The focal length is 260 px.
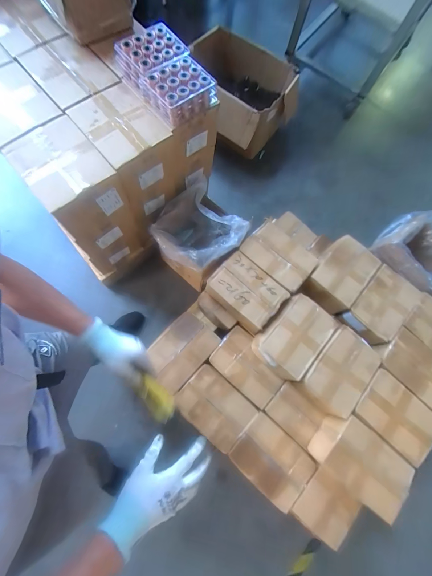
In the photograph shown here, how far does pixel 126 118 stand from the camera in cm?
86.3

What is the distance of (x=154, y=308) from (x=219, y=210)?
0.578 meters

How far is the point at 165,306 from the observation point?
1.328 meters

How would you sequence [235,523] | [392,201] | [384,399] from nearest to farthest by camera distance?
1. [384,399]
2. [235,523]
3. [392,201]

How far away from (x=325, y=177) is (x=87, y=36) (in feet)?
4.544

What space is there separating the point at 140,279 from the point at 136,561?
3.715 feet

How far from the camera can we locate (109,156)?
0.808 metres

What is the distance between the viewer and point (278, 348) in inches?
37.66

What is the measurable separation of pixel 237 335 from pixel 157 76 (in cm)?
92.5

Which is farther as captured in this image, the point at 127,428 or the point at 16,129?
the point at 127,428

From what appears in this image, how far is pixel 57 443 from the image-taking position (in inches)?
16.82

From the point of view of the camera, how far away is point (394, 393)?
3.102 feet

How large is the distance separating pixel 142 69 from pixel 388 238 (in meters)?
1.125

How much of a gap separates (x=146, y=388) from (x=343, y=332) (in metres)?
0.777

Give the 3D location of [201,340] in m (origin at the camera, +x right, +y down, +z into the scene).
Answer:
(-0.058, 0.211, 1.064)

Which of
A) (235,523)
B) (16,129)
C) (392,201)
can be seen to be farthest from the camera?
(392,201)

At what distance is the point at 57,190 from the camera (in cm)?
76.6

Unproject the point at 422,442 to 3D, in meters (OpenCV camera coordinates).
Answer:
(0.698, 0.521, 0.894)

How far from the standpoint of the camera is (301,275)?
3.404 ft

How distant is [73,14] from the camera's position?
2.914 feet

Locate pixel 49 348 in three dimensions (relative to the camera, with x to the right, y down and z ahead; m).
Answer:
(-0.375, 0.137, 0.596)

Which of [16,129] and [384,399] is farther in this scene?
[384,399]

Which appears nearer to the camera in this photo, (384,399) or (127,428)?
(384,399)
